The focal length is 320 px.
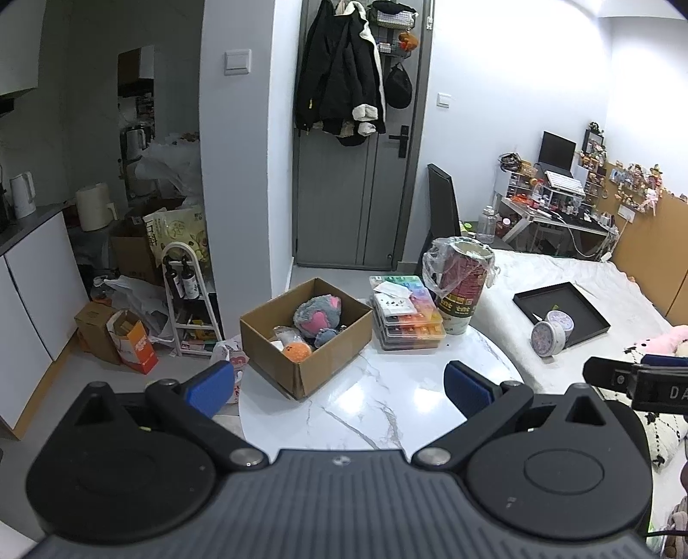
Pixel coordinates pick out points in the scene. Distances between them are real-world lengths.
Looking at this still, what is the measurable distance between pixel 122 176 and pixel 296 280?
4.615ft

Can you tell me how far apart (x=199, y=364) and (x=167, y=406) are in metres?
1.508

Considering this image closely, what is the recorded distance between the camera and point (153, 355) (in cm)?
135.0

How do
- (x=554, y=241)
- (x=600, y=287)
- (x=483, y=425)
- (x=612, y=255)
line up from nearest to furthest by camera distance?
(x=483, y=425) → (x=600, y=287) → (x=612, y=255) → (x=554, y=241)

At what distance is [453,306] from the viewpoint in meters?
0.658

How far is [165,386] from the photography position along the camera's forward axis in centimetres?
8.8

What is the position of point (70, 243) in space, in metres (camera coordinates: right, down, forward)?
(-1.489, -0.241, 1.273)

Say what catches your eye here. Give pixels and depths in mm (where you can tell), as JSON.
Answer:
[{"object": "grey plush toy", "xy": [316, 316], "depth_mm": 593}, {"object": "small orange plush", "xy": [297, 351]}, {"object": "tall red can", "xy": [460, 284], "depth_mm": 626}, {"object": "round marble bench", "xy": [378, 413], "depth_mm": 508}, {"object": "open cardboard box", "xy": [335, 343], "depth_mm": 523}]

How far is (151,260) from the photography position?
147.1 centimetres

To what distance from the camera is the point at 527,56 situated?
1445 millimetres

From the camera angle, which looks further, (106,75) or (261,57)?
(106,75)

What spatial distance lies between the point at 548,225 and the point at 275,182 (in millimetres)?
1878

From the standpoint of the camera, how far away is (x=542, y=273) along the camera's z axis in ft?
4.914

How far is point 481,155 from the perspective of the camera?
1851 millimetres

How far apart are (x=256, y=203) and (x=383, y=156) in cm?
110.0

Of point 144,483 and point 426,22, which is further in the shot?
point 426,22

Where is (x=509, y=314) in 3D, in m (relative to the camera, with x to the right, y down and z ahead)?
(0.694, 0.112, 1.181)

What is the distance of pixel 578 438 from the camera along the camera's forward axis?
5.4 centimetres
